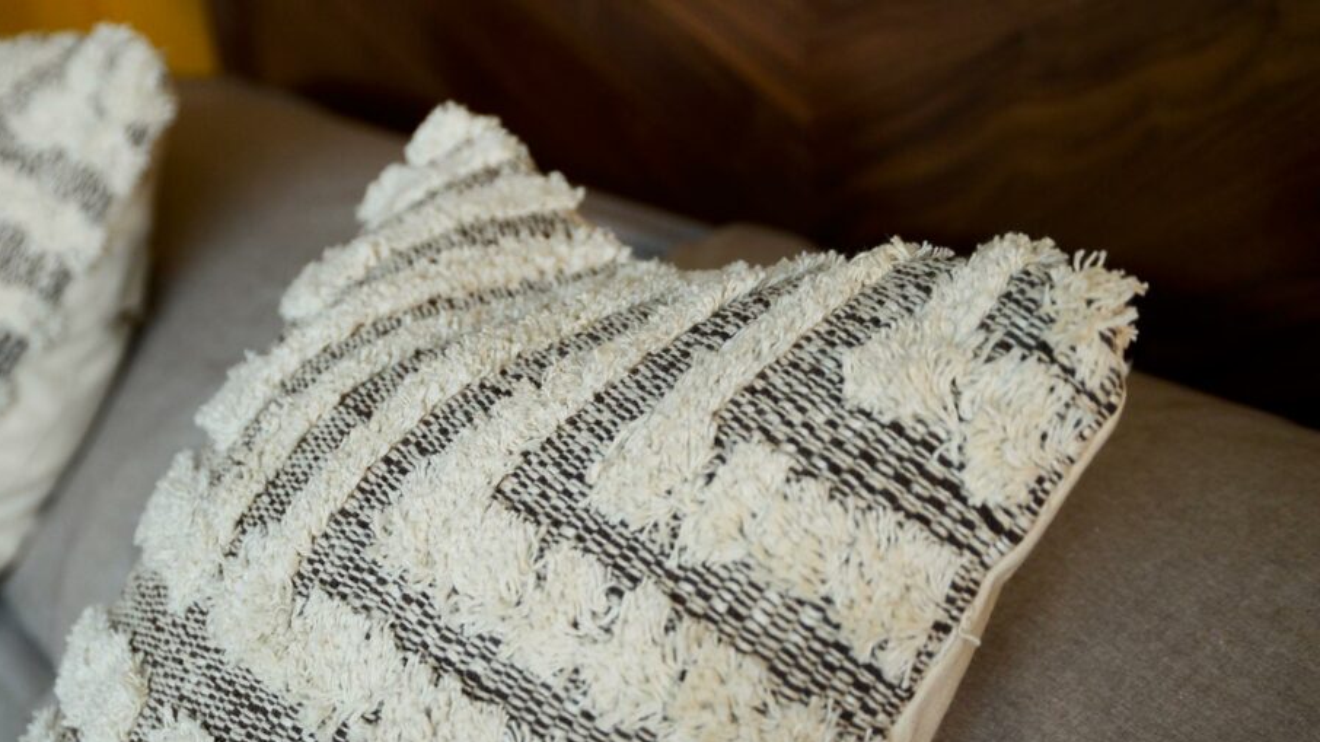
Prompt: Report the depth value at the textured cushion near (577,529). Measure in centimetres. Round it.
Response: I'd estimate 63cm.

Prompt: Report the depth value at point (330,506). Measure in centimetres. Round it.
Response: I'd estimate 68cm.

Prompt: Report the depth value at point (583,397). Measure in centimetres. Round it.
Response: I'd estimate 65cm.

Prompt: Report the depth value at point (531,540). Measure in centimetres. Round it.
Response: I'd estimate 63cm.

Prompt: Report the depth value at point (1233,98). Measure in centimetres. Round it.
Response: I'd estimate 84cm.

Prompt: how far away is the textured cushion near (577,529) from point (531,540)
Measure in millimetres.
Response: approx 19mm

